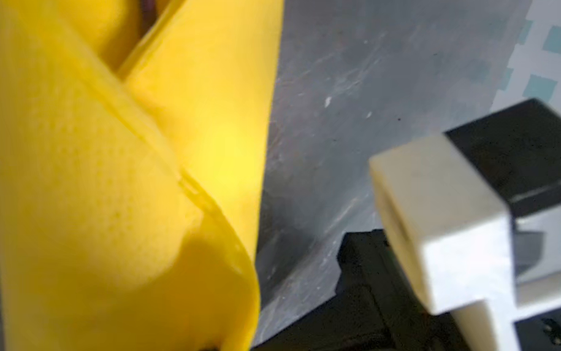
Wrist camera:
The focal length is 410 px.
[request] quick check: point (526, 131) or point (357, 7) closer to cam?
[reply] point (526, 131)
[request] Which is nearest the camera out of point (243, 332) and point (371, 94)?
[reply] I'd say point (243, 332).
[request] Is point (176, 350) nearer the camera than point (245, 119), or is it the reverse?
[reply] point (176, 350)
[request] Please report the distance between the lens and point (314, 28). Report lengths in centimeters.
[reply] The depth is 14.6 centimeters.
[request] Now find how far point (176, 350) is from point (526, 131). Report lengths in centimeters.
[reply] Approximately 9.5 centimeters.
